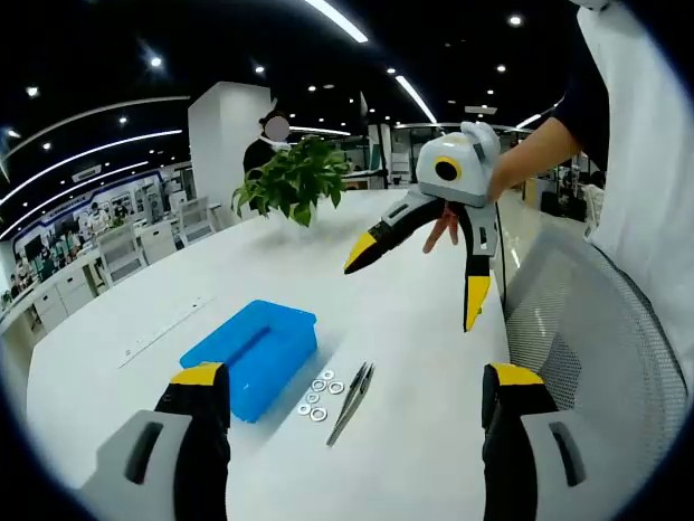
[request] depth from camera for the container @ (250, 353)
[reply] 30.6 centimeters.
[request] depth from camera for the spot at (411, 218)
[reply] 23.6 centimeters.
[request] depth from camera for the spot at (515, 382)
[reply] 7.0 centimeters.
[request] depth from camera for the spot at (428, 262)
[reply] 53.2 centimeters.
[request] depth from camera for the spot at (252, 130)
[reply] 296.4 centimeters.
